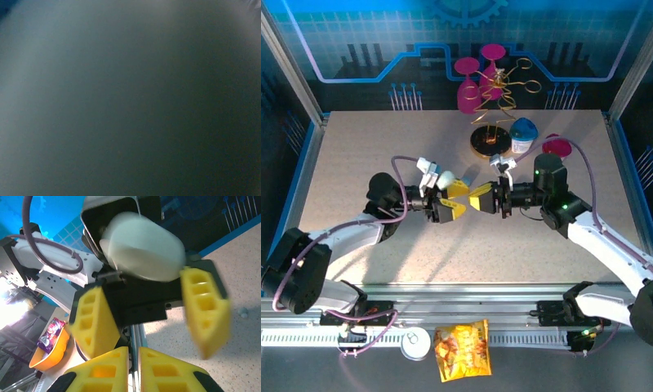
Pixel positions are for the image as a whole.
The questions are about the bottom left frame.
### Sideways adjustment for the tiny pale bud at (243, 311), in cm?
26.1 cm to the right

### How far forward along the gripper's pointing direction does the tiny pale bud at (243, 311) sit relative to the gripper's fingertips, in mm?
250 mm

